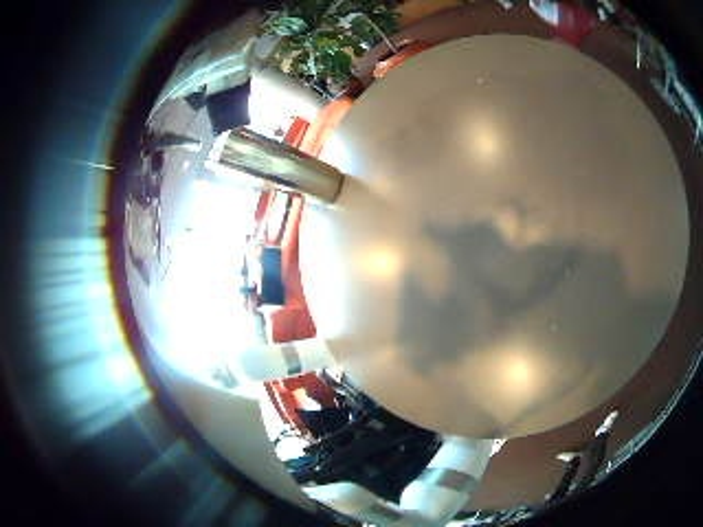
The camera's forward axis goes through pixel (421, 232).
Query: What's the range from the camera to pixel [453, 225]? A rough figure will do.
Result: 21cm
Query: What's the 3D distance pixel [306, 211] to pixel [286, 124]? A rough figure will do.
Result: 505cm
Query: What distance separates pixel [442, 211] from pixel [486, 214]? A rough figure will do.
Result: 6cm
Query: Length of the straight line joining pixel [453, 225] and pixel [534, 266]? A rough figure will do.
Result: 11cm
